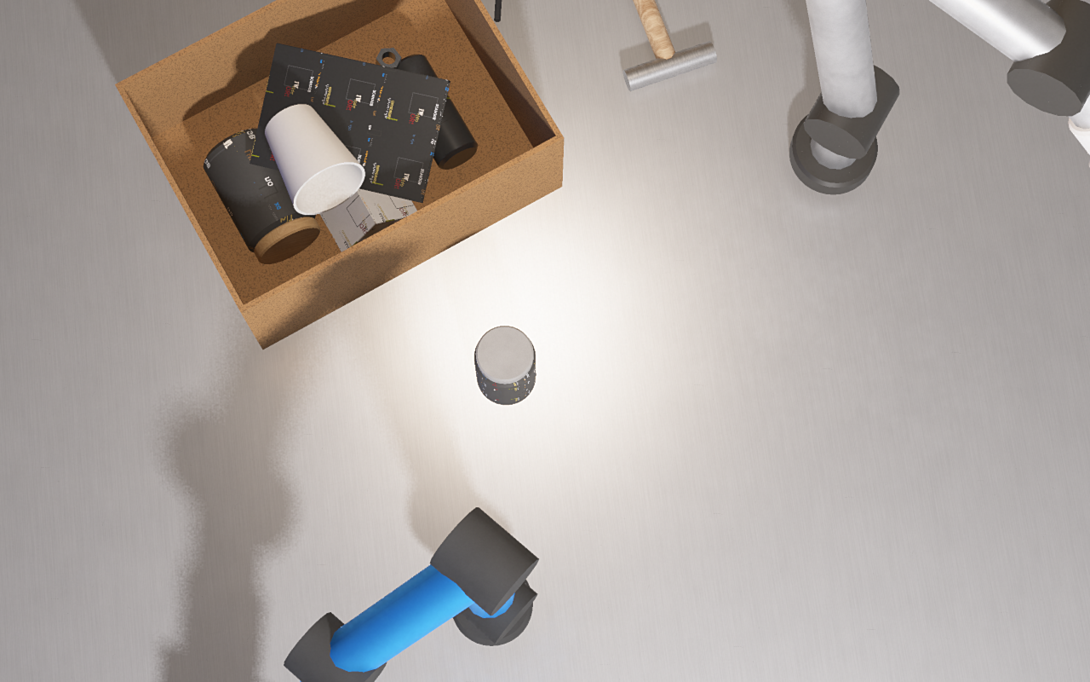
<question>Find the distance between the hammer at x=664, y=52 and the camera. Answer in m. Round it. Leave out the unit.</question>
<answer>2.3</answer>
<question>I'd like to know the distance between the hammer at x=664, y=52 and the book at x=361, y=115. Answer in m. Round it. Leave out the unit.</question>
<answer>0.4</answer>
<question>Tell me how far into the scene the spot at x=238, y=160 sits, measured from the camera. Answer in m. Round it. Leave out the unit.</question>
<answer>2.2</answer>
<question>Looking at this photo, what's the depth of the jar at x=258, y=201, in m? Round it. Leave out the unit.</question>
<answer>2.2</answer>
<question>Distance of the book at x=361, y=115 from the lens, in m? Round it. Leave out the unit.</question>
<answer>2.2</answer>
